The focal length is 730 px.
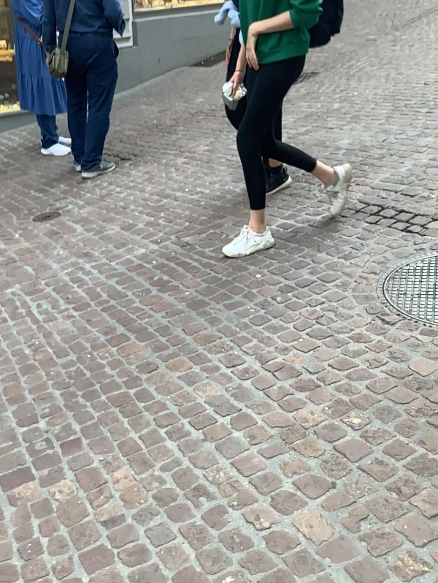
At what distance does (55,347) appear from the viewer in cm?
306

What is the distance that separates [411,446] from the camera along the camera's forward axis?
2235 millimetres

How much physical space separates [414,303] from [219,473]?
1317 mm

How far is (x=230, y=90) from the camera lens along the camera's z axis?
3560mm

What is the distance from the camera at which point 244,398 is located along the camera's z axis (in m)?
2.57

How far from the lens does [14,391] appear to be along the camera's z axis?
277 centimetres

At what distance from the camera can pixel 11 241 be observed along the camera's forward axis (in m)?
4.37

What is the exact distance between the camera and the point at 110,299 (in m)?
3.43

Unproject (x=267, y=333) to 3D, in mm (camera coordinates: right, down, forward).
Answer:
(199, 173, 2981)

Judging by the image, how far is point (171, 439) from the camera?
2381mm

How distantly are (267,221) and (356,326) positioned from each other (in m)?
1.26

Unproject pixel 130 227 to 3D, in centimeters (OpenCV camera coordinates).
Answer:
(-52, -37, 429)

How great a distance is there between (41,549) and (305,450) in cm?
85

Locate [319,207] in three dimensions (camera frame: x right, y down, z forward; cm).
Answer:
(56, -47, 417)

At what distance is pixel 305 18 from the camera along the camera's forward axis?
3377 mm

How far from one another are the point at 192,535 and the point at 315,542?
34 centimetres
